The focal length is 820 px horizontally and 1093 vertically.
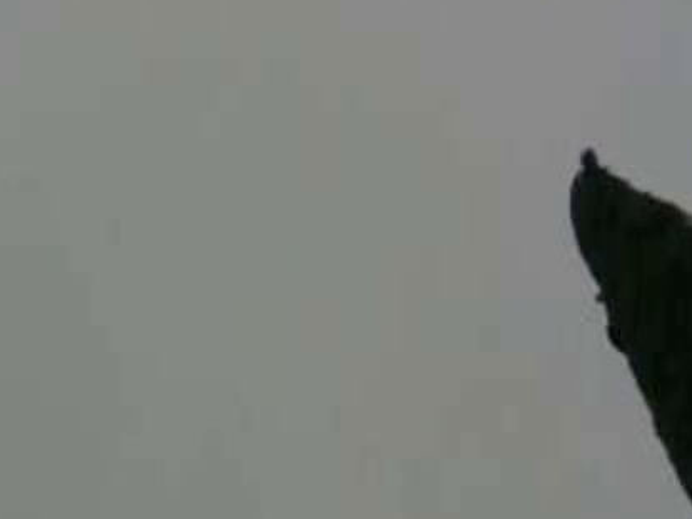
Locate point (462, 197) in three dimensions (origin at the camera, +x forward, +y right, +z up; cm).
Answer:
(38.5, 5.1, 2.1)

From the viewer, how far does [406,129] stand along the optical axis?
1.269 ft

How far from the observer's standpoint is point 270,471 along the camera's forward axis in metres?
0.43

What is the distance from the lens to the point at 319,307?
411 millimetres

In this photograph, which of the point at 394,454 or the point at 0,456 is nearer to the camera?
the point at 394,454

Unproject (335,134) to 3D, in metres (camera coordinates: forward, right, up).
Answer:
(0.395, -0.006, 0.045)

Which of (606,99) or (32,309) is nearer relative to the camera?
(606,99)

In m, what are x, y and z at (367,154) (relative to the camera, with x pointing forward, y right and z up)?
(0.393, 0.009, 0.037)

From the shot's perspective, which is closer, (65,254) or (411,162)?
(411,162)

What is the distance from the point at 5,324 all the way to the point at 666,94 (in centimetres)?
35.6

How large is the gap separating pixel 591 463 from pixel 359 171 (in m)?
0.14

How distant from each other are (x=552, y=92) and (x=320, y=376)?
147 millimetres

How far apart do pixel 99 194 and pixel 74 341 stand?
69 mm

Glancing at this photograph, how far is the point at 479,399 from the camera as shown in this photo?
1.305 ft

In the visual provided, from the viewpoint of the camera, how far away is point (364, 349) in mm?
408

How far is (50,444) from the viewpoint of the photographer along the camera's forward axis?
469 mm

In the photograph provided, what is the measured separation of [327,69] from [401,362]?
0.11 m

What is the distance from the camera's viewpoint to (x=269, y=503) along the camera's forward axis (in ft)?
1.43

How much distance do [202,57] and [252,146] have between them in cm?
4.3

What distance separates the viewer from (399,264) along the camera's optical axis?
397mm

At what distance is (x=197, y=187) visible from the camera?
418mm
